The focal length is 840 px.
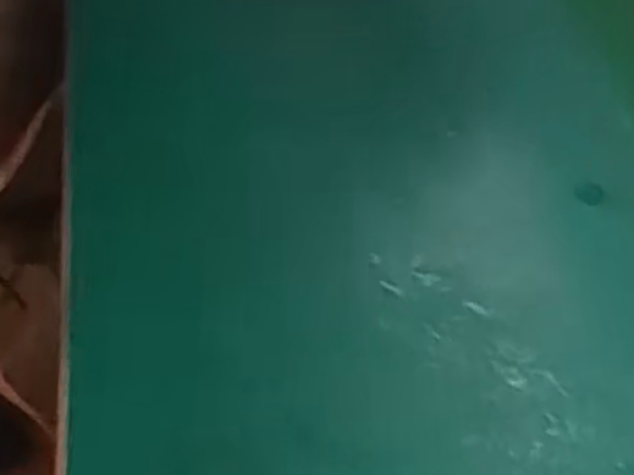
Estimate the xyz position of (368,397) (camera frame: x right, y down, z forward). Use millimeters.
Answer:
(22, 66, 352)

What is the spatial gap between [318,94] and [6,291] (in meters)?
0.325

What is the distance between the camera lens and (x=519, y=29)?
76.4 centimetres

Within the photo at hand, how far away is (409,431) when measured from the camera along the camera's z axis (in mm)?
340

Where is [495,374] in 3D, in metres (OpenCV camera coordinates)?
(0.076, 0.058, 0.355)

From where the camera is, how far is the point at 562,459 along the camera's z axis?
0.331 m

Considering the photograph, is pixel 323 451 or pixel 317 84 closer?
pixel 323 451

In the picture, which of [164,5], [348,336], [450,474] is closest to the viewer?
[450,474]

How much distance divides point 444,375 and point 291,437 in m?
0.069

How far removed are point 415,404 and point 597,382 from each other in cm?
7.7

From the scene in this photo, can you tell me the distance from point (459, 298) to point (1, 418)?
0.894 meters

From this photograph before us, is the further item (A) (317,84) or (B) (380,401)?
(A) (317,84)

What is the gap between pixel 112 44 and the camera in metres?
0.770

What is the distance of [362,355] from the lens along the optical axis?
14.33 inches

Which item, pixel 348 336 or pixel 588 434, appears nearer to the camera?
pixel 588 434

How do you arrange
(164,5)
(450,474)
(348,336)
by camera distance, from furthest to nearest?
(164,5), (348,336), (450,474)

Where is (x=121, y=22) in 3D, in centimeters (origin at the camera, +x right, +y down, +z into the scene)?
(-17.3, -19.2, 74.7)

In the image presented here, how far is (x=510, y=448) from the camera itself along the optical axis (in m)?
0.334

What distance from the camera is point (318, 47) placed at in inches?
29.82

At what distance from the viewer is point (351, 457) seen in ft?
1.103

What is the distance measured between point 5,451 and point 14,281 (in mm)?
444

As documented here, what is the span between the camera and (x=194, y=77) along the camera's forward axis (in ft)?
2.530

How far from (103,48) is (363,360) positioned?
0.519 m
